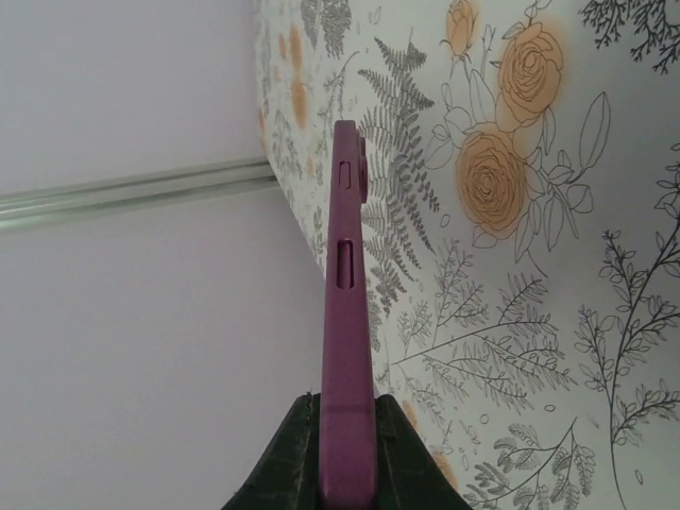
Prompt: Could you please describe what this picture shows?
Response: A gripper with dark fingers holds a slim purple item, which looks like a phone case seen from its side, above a white surface printed with orange flowers and black line-drawn leaves, next to a plain pale area.

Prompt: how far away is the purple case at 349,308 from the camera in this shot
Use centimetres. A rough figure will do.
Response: Approximately 9 cm.

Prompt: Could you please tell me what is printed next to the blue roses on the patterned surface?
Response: The roses are orange, with line-drawn leaves beside them.

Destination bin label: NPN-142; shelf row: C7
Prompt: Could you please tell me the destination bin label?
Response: The destination bin label is NPN-142.

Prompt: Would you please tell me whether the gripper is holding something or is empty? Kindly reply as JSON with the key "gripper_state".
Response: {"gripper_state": "holding something"}

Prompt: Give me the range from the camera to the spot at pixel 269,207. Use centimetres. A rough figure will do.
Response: Approximately 56 cm.

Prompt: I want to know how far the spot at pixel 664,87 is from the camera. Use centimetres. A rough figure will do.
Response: Approximately 10 cm.

